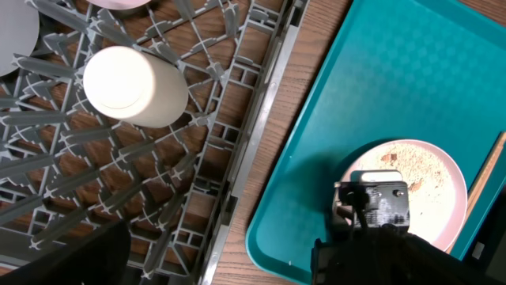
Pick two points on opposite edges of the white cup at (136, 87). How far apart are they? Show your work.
True size ≈ 10.1 cm
Edge pixels: (84, 70), (186, 104)
Size in the image = √((186 - 84)² + (104 - 70)²) = 108 px
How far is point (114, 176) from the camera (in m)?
0.322
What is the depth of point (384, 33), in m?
0.325
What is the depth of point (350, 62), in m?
0.327
